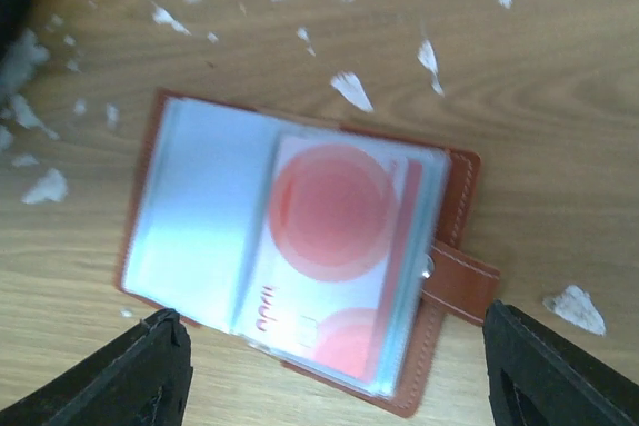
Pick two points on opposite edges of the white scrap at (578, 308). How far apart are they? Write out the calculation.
True span ≈ 1.2 cm
Opposite edges: (571, 322), (588, 294)
Apparent span = √((588 − 571)² + (322 − 294)²) = 33 px
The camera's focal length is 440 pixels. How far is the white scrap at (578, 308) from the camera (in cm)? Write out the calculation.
Distance from the camera = focal length × true span / apparent span = 440 × 1.2 / 33 = 16.0 cm
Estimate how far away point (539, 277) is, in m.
0.156
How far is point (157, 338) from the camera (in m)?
0.083
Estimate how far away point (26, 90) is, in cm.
25.9
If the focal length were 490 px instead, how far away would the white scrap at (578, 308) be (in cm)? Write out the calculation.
Distance from the camera = focal length × true span / apparent span = 490 × 1.2 / 33 = 17.8 cm
